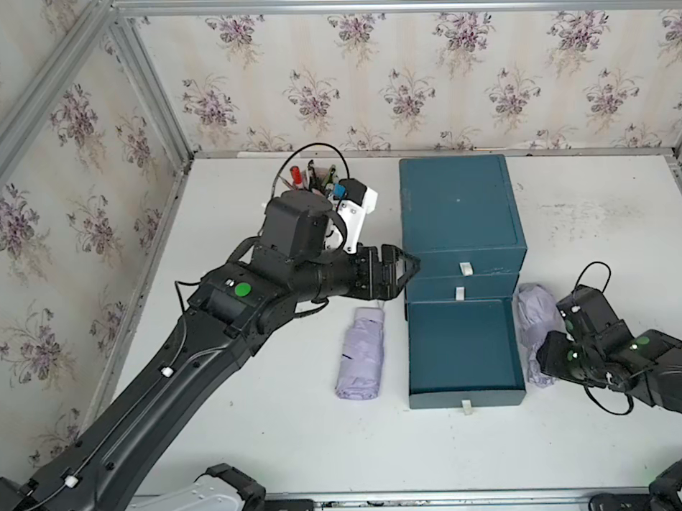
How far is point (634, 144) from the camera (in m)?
1.281
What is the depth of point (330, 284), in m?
0.605
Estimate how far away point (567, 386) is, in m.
0.884
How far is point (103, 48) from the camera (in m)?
0.967
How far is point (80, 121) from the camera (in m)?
0.905
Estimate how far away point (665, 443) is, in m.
0.842
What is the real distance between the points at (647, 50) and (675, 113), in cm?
20.4
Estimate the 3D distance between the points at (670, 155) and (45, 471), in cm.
129.1
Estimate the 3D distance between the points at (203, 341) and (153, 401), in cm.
6.0
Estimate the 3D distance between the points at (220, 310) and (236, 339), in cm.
3.3
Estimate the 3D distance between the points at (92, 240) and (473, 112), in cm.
80.5
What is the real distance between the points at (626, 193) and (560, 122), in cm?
21.9
